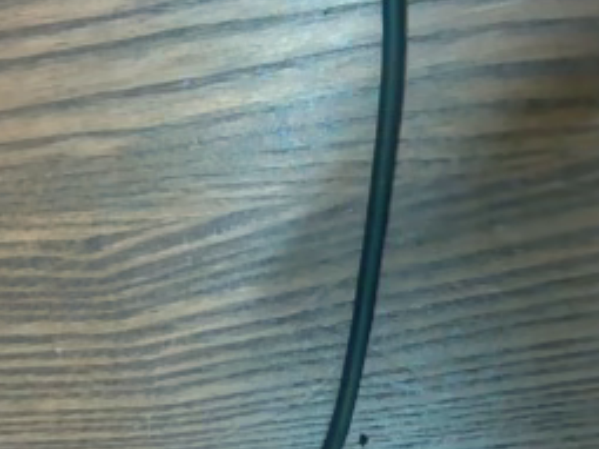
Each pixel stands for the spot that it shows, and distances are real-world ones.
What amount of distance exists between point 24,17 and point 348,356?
0.10 m

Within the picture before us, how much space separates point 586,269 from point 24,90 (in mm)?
119

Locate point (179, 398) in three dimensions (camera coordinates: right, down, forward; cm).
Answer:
(-2.8, 4.1, 17.4)

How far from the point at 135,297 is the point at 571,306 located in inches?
3.63

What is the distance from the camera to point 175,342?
0.17 m

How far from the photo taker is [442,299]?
6.13 inches

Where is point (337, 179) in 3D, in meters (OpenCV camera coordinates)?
(0.007, -0.009, 0.153)

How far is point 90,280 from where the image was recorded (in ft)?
0.56

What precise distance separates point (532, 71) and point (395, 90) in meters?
0.02

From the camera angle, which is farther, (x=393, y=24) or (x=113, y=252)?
(x=113, y=252)

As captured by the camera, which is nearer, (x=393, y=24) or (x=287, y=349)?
(x=393, y=24)

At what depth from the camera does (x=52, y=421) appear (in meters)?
0.18

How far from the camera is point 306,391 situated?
16.7cm

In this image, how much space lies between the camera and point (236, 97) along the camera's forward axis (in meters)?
0.15

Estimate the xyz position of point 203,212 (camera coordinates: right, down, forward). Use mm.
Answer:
(-20, -2, 160)

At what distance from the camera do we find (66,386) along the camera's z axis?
0.18 meters

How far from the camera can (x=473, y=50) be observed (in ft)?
0.47

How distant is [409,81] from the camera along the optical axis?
14.6 centimetres

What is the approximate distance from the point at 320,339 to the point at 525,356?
42 mm

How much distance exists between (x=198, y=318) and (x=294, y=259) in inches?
1.04
